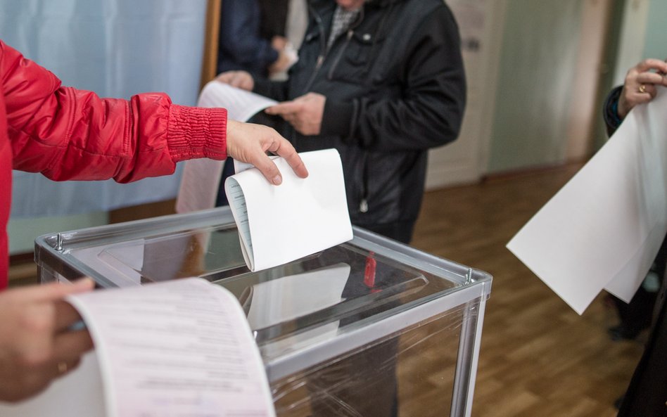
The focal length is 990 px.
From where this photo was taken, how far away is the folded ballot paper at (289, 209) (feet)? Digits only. 5.3
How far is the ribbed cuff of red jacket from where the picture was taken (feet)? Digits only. 5.4
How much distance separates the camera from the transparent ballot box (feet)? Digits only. 4.8
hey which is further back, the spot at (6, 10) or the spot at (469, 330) spot at (6, 10)
